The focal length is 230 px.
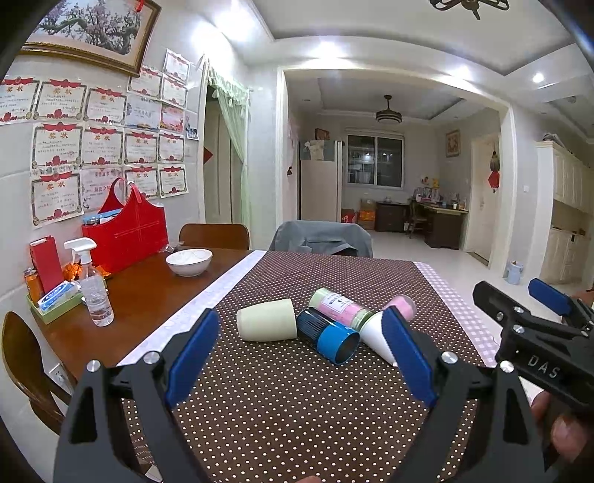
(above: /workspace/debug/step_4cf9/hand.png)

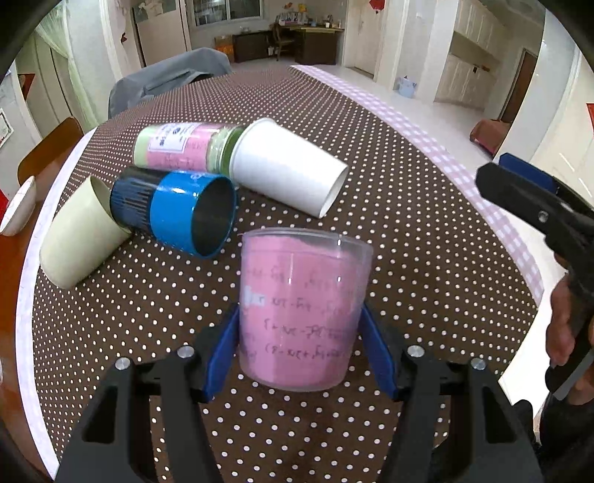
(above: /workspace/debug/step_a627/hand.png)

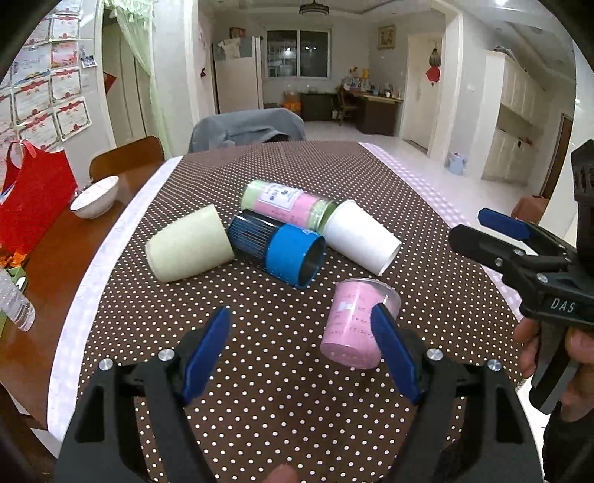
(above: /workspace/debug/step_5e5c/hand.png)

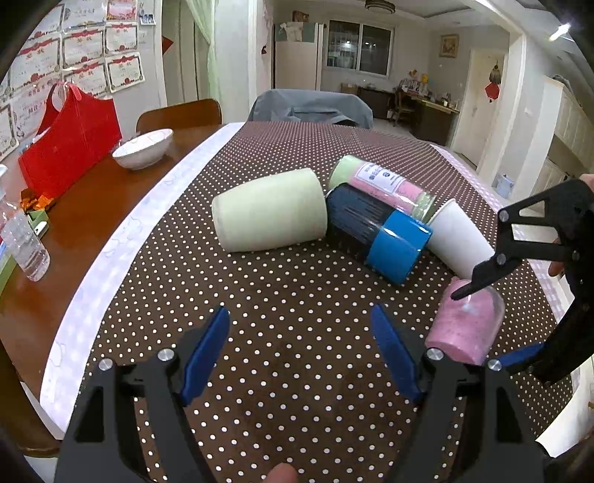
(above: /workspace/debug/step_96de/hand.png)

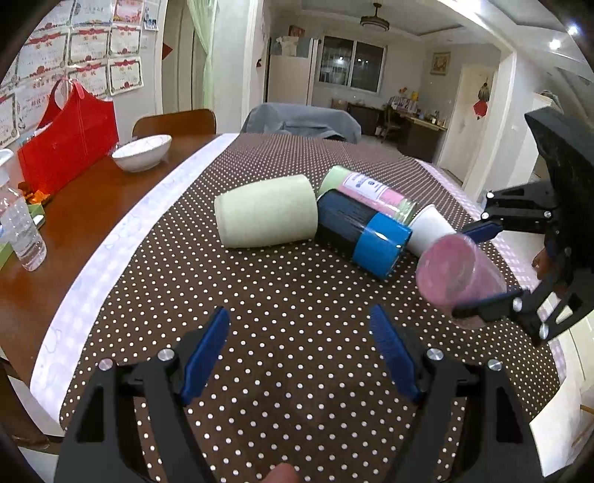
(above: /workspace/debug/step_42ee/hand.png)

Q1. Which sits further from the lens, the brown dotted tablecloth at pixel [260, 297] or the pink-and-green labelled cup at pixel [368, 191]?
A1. Probably the pink-and-green labelled cup.

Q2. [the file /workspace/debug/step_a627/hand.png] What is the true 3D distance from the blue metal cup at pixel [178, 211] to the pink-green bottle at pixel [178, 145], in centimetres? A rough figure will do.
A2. Estimated: 9 centimeters.

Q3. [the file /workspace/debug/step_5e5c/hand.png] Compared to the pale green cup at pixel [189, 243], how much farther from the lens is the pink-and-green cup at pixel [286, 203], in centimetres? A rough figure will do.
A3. 5 centimeters farther.

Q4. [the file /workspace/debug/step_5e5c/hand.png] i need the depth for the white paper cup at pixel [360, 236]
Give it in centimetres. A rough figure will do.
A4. About 27 centimeters.

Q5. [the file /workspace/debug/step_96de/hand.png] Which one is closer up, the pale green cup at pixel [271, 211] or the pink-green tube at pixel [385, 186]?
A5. The pale green cup, it seems.

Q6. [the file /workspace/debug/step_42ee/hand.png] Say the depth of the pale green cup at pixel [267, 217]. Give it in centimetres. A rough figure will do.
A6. Maybe 23 centimeters.

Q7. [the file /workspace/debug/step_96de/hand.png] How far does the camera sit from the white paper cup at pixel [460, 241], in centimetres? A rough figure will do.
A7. Approximately 20 centimeters.

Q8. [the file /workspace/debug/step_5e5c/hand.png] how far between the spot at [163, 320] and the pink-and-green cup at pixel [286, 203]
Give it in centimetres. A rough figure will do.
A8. Estimated: 22 centimeters.

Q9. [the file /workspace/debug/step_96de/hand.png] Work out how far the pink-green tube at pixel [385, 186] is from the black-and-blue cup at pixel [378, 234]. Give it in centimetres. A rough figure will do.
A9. Best guess: 8 centimeters.

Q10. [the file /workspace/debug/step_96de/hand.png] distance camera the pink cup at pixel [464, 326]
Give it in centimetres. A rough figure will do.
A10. Roughly 13 centimeters.

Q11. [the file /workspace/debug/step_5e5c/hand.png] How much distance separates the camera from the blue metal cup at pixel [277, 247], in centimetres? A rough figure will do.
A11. Approximately 24 centimeters.

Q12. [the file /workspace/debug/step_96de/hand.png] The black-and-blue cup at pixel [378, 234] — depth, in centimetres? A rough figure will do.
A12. I'd say 19 centimeters.

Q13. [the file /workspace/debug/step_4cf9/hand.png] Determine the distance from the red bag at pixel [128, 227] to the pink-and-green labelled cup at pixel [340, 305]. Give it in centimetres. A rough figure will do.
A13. roughly 85 centimeters

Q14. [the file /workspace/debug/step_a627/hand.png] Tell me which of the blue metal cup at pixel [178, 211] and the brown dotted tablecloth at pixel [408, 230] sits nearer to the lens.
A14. The blue metal cup, I think.

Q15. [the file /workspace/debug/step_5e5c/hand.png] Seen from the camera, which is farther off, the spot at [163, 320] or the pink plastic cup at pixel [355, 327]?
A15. Probably the spot at [163, 320].

